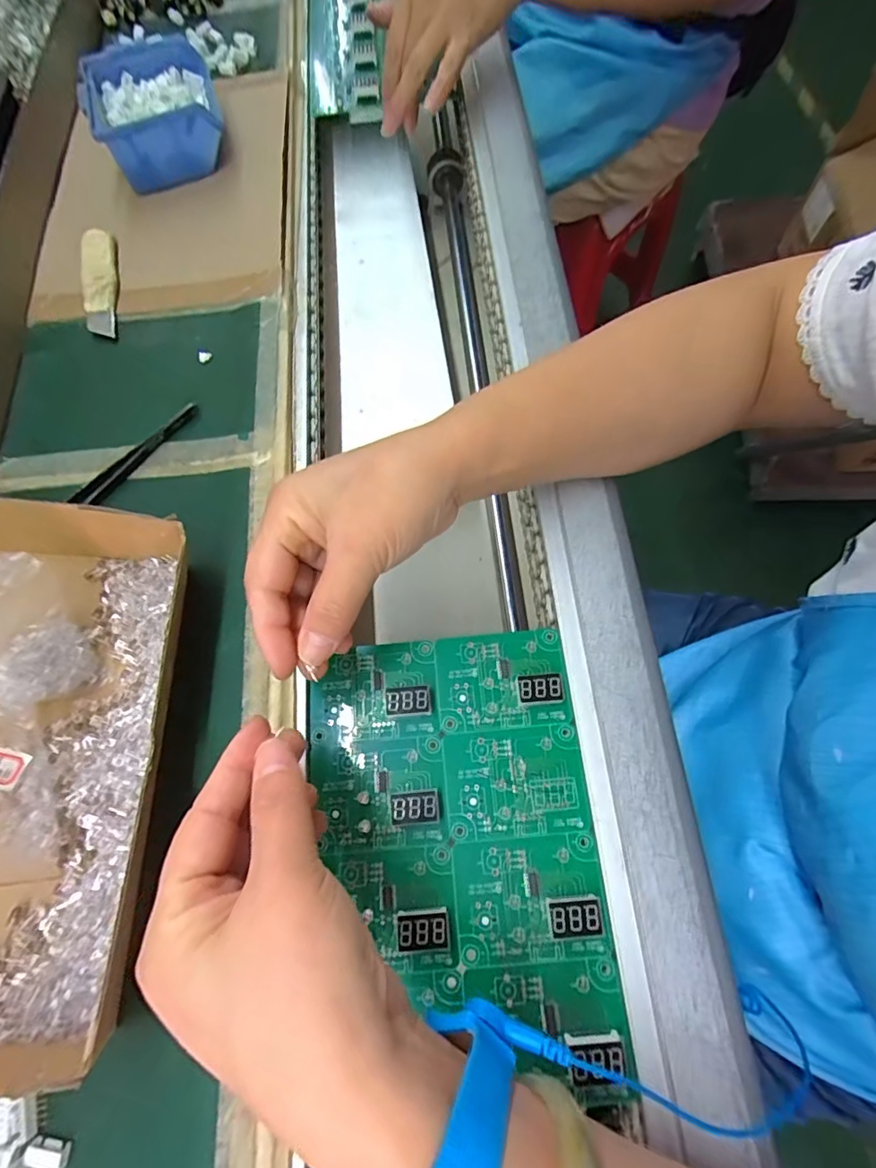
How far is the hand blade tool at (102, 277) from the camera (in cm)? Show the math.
Edge pixels: (99, 229), (99, 337)
Actual size parallel to the image plane ≈ 8.0 cm
Size in the image = 337 − 229 = 108 px
Focal length ≈ 520 px
Distance from the camera = focal length × actual size / size in the image = 520 × 8.0 / 108 = 38.5 cm
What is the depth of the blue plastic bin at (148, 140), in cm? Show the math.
Edge pixels: (131, 41), (177, 187)
Actual size parallel to the image plane ≈ 12.5 cm
Size in the image = √((177 − 131)² + (187 − 41)²) = 153 px
Distance from the camera = focal length × actual size / size in the image = 520 × 12.5 / 153 = 42.5 cm
